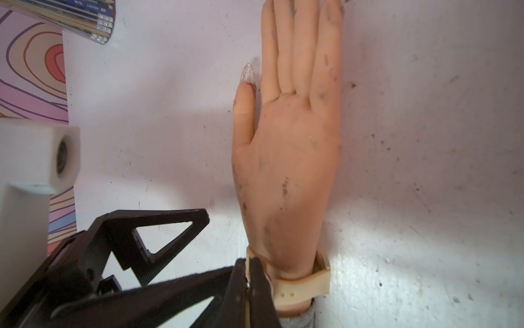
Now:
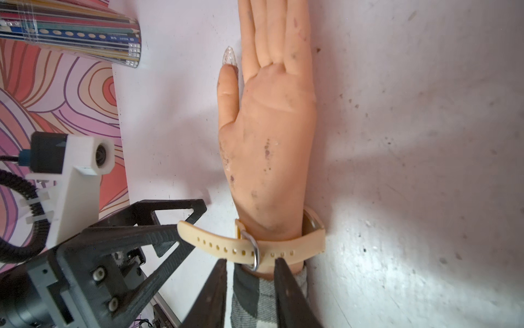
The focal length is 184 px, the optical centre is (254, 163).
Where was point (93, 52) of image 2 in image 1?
[46, 14]
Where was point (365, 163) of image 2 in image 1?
[391, 204]
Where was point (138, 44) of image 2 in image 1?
[111, 18]
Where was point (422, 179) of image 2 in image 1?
[445, 226]
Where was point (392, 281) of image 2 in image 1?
[405, 315]
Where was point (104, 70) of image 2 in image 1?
[49, 35]
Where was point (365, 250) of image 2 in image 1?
[381, 284]
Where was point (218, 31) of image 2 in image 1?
[231, 33]
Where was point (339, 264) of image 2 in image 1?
[350, 296]
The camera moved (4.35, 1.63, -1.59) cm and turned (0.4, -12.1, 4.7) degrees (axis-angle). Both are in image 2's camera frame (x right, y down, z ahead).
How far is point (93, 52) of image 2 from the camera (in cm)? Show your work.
In image 1: (46, 14)
Lens distortion: small, but non-square pixels can throw off triangulation
Estimated depth: about 32.2 cm
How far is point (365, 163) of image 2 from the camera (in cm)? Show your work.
In image 1: (391, 204)
Lens distortion: small
Without the rotation = (391, 204) rotated by (-0.4, 12.1, -4.7) degrees = (468, 199)
Parallax in x = 468 - 365 = 103 px
Pixels from centre = 468 - 254 = 214 px
Depth = (focal length * move right - pixels from centre * move ahead) / parallax = (184 * 4.35 - 214 * (-1.59)) / 103 = (800.4 - (-340.26)) / 103 = 1140.66 / 103 = 11.1 cm
